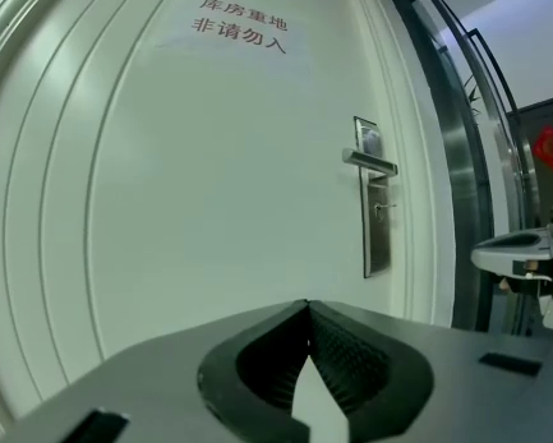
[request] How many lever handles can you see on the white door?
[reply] There is one lever handle on the white door.
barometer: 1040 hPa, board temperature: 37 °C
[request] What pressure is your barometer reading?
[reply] The barometer reads 1040 hPa.
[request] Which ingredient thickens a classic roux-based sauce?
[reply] Flour, cooked in fat
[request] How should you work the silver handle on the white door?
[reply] Grip the lever near its free end and press it down gently, without forcing it if it's locked.
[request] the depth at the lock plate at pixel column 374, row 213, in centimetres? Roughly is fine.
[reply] 35 cm.
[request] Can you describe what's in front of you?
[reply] A closed white door with red Chinese lettering and a silver handle stands ahead, with dark gripper fingers in the foreground and a glass door with a metal handle off to the right.
